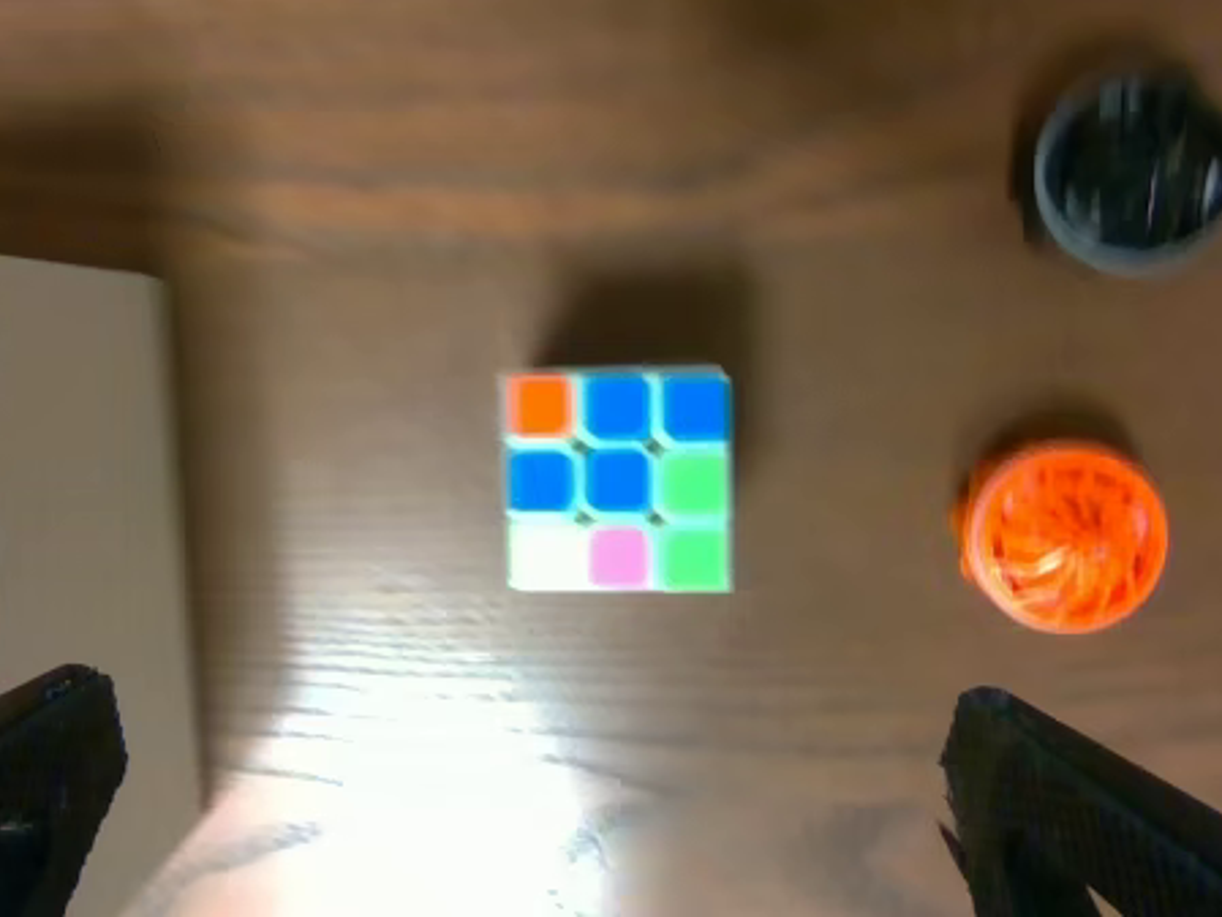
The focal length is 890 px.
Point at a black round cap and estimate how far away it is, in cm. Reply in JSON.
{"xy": [1136, 164], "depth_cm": 23.6}
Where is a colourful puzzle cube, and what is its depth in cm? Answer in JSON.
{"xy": [619, 477], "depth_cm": 22.2}
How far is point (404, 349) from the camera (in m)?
0.282
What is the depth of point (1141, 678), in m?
0.266
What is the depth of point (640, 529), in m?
0.222
